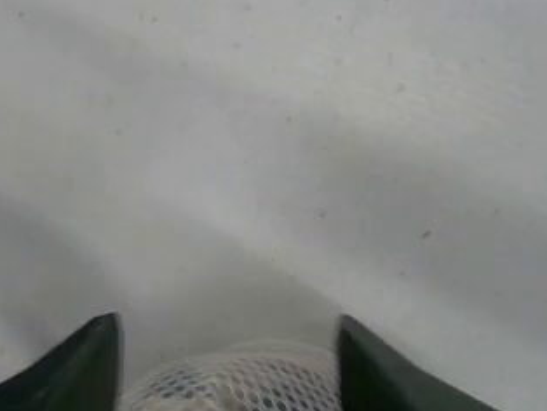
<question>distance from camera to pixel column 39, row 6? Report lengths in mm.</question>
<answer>roughly 376mm</answer>
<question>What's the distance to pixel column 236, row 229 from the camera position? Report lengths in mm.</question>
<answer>roughly 313mm</answer>
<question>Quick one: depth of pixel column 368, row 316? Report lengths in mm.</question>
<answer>roughly 283mm</answer>
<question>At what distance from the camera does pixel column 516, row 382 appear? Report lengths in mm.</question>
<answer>roughly 256mm</answer>
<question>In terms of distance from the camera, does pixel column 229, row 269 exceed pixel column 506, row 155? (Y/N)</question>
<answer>Y</answer>
